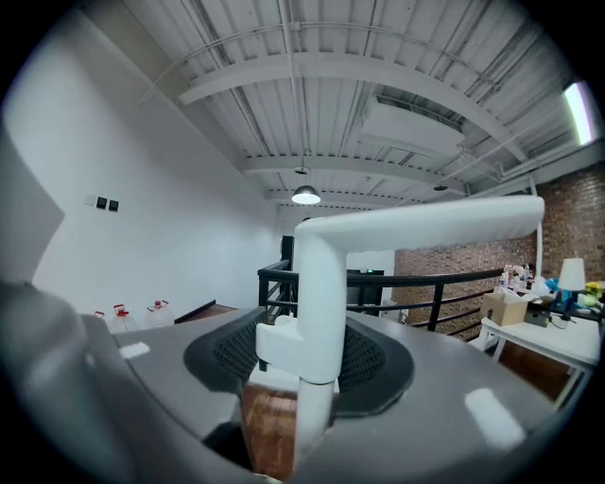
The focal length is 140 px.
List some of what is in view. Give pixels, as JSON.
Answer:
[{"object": "upright handle", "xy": [321, 313]}]

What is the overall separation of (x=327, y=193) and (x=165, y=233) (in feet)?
14.16

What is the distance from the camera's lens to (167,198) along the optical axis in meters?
1.27

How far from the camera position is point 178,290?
4.887 feet

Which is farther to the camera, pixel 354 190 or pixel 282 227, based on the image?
pixel 282 227

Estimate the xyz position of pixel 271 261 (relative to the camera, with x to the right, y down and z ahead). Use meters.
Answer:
(-1.057, 0.889, 5.584)

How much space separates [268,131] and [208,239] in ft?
6.73

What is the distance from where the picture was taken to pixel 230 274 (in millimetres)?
2773

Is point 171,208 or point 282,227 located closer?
point 171,208

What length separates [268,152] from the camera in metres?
2.63

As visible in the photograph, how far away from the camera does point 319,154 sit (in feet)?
8.55

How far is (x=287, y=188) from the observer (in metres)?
4.45

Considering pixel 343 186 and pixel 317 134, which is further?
pixel 343 186

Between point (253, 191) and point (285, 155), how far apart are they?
130.0cm

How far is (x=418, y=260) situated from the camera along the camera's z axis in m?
4.39

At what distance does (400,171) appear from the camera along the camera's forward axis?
96.83 inches

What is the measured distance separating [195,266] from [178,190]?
1.08 m

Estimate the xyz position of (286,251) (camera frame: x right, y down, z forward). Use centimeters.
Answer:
(-16.5, 18.6, 204.9)
